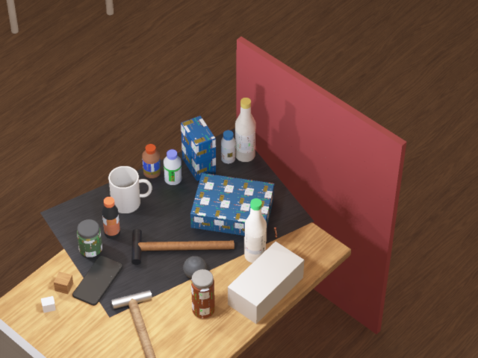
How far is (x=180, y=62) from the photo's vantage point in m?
5.393

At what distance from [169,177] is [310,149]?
42.9 cm

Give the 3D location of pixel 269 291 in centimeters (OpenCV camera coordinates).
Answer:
(8.2, 30.7, 382.8)

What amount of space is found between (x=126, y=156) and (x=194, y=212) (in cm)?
108.9

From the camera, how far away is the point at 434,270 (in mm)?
4739

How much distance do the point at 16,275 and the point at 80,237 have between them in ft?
2.740

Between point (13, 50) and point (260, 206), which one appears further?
point (13, 50)

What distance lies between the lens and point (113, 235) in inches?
159.17

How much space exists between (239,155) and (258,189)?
18.5 cm

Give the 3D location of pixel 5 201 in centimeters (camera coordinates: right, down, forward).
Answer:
(-81.6, 7.7, 493.2)

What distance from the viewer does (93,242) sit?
395.9 centimetres

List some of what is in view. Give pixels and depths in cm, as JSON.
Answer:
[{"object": "bottle", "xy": [110, 218], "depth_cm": 398.6}, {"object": "phone", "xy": [97, 280], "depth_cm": 394.4}]

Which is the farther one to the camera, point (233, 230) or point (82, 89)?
point (82, 89)

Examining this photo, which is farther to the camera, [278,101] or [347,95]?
[347,95]

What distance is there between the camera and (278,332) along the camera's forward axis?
457.0 cm

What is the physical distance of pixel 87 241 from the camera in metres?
3.948

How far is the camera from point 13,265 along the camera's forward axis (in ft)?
15.571

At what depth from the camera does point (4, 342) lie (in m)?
3.453
